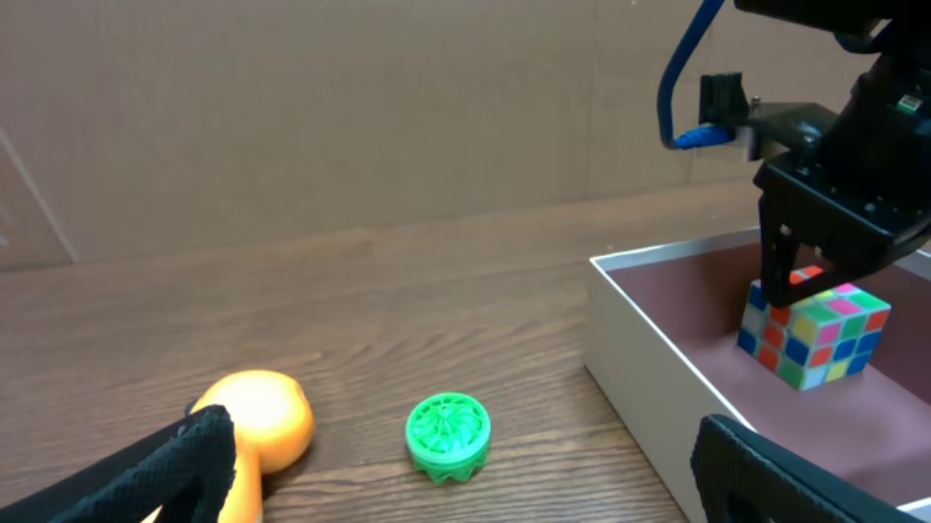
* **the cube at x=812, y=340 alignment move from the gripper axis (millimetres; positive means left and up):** -216, -101
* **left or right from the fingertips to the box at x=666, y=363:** right
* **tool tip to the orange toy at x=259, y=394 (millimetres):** 217
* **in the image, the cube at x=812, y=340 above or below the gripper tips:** above
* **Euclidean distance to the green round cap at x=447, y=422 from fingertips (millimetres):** 200
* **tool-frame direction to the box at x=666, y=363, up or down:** down
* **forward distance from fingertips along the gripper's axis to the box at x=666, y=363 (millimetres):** 121
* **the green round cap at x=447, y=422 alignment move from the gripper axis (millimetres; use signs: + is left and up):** 12, -139
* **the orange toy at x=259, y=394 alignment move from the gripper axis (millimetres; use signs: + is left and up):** 120, -116
